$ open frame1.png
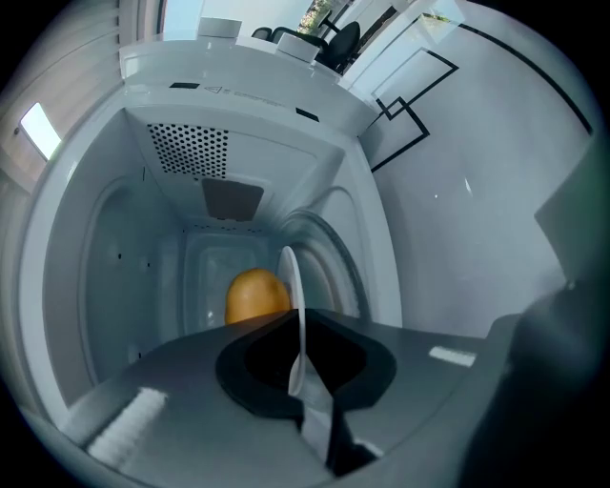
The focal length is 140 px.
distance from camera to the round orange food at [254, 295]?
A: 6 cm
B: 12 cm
B: 12 cm

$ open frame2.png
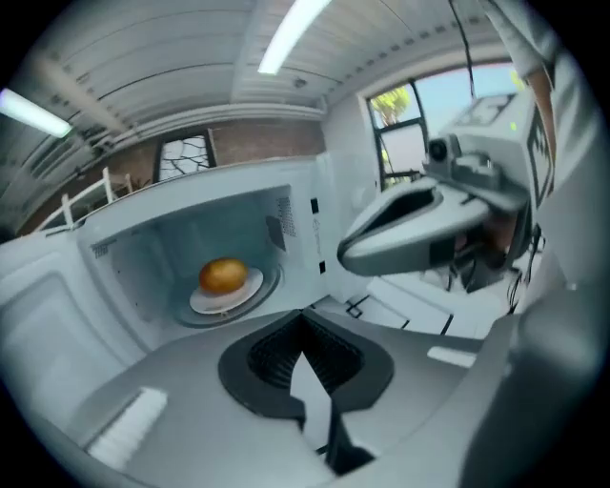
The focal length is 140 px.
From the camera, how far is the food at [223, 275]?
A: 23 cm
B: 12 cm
A: 23 cm

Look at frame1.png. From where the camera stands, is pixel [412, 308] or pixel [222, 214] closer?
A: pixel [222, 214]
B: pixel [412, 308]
B: pixel [412, 308]

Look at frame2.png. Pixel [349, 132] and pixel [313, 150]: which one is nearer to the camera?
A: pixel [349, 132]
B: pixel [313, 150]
A: pixel [349, 132]

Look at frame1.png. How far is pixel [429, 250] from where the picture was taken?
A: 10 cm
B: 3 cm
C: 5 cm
A: 10 cm

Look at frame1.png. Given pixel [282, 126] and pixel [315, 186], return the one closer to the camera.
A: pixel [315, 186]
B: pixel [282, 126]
B: pixel [282, 126]

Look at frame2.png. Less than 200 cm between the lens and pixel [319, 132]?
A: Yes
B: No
B: No

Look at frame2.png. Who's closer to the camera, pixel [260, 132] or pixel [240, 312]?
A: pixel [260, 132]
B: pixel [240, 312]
B: pixel [240, 312]

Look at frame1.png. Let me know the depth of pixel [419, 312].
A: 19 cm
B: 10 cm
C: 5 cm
B: 10 cm

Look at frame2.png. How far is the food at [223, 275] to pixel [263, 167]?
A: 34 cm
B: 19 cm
B: 19 cm

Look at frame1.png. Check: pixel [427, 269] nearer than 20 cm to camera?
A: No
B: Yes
B: Yes

